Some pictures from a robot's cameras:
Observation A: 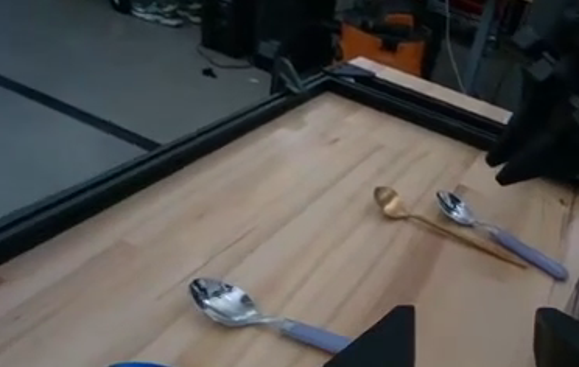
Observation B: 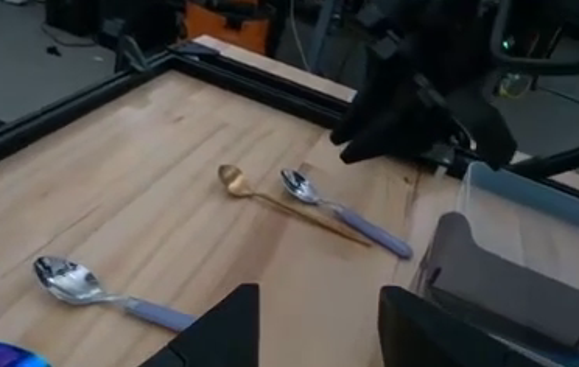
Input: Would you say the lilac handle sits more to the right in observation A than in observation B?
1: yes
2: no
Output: 1
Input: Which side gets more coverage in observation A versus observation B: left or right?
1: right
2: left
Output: 2
